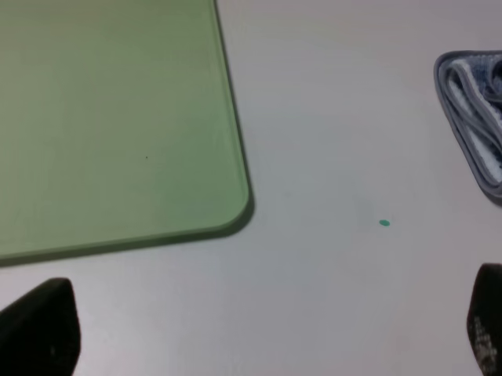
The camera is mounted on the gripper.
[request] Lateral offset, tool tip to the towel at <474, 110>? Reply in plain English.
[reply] Maybe 19.6 cm to the right.
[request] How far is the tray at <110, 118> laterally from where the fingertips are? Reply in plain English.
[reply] Roughly 13.7 cm to the left for the tray at <110, 118>.
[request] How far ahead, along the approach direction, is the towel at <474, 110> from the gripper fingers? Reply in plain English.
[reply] 32.4 cm in the pointing direction.
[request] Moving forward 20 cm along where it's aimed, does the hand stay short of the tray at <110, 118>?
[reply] Yes
